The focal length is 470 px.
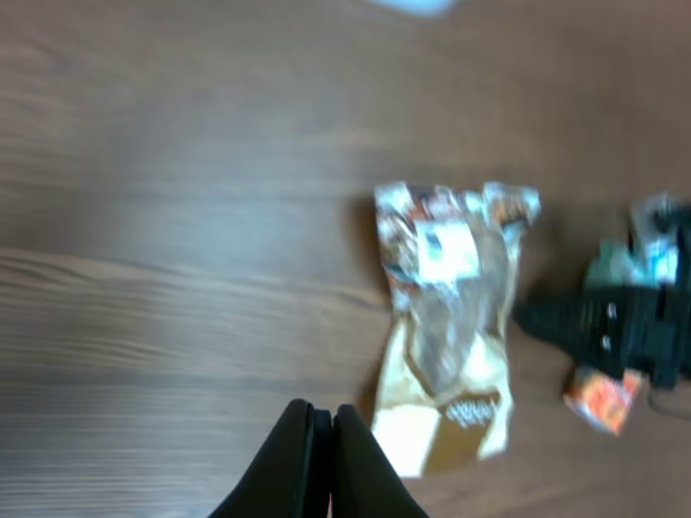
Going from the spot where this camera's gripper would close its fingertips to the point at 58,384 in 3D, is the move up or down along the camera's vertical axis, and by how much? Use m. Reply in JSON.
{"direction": "down", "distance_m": 0.043}

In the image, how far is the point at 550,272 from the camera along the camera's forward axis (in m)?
0.442

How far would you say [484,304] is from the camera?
0.375 meters

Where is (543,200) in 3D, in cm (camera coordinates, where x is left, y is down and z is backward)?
(-18.1, -5.3, -43.8)

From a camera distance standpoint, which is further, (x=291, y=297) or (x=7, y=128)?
(x=291, y=297)

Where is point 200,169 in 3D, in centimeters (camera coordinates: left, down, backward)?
(9.8, -6.1, -31.1)

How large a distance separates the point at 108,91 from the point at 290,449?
292 millimetres

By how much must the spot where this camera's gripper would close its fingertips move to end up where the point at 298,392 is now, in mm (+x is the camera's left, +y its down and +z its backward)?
(29, 63, -246)

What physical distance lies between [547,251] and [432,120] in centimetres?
16.6

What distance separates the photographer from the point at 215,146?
12.41 inches

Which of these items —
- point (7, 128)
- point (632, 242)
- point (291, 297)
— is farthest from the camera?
point (632, 242)

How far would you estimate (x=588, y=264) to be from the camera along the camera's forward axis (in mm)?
462

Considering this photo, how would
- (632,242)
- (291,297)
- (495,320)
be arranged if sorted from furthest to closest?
1. (632,242)
2. (495,320)
3. (291,297)

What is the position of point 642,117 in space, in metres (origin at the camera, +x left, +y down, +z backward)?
(-0.307, -0.146, -0.495)

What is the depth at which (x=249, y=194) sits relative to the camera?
0.325 meters

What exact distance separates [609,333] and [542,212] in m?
0.147

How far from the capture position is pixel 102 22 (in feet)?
0.938

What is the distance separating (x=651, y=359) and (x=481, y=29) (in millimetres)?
293

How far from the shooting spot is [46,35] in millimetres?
273

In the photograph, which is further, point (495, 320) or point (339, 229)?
point (495, 320)

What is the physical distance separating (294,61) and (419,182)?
134 mm

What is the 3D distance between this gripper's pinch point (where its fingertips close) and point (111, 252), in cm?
24.4

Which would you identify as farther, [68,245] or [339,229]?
[339,229]

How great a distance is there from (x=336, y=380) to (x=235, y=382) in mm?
76

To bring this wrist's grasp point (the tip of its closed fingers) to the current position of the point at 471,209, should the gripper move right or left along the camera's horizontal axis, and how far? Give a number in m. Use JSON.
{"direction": "right", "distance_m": 0.101}

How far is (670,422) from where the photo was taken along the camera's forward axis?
1.687 feet

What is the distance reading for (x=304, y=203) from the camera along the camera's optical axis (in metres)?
0.342
